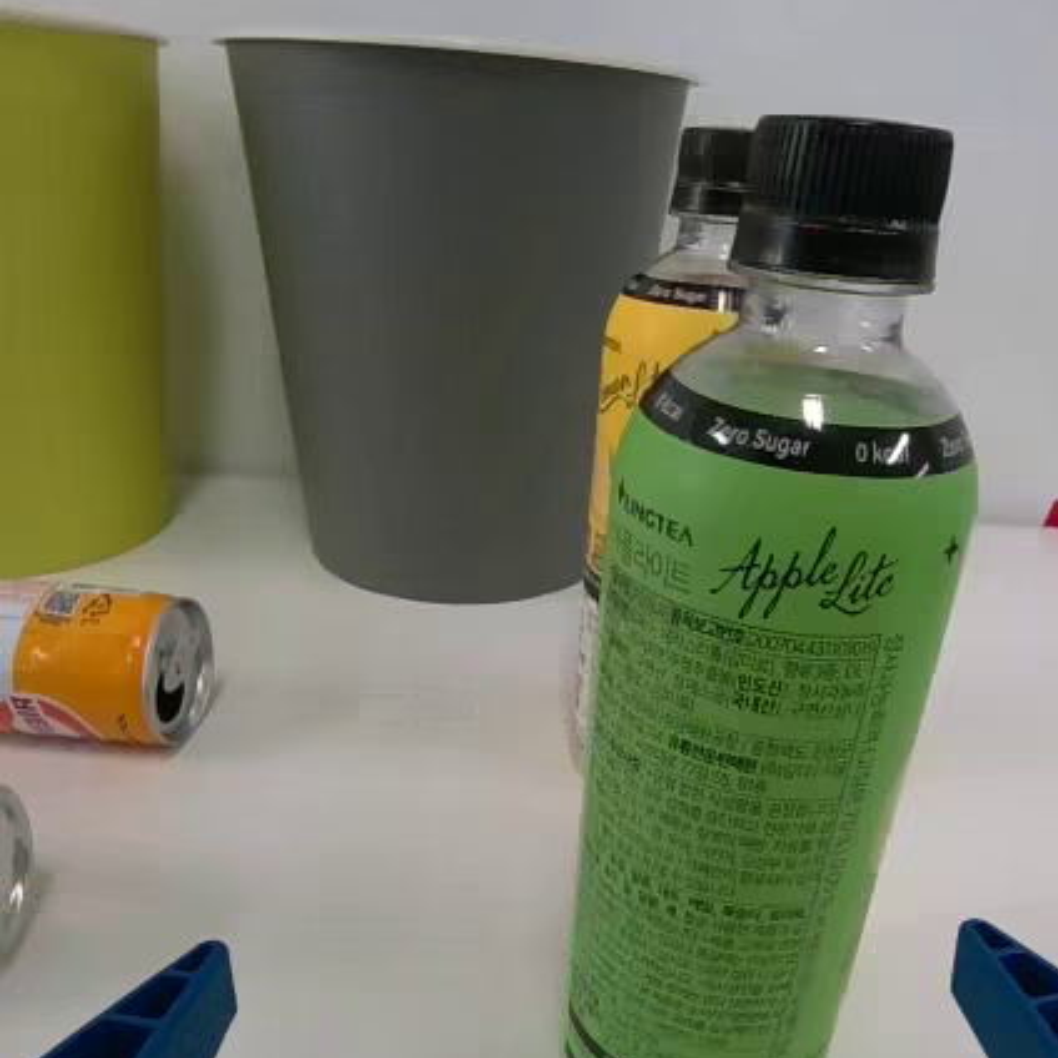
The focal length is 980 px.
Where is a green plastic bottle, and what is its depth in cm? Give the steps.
Pixel: (764, 749)
Edges: (599, 608), (936, 664)
Span in the image = sqrt((936 - 599)^2 + (664 - 608)^2) = 342 px
Real span ≈ 5.9 cm
Distance = focal length * real span / span in the image = 980 * 5.9 / 342 = 16.9 cm
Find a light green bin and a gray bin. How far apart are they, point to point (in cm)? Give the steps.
Light green bin: pixel (78, 288), depth ≈ 42.0 cm
Gray bin: pixel (447, 313), depth ≈ 39.4 cm
Difference across the image ≈ 16.6 cm
Depth difference = 42.0 - 39.4 = 2.6 cm
Straight-line distance = sqrt(difference across the image^2 + depth difference^2) = sqrt(16.6^2 + 2.6^2) = 16.8 cm
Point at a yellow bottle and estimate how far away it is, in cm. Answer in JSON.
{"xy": [645, 348], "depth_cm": 26.9}
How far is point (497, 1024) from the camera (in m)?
0.251
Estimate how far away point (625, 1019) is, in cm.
20.4
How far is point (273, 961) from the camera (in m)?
0.263
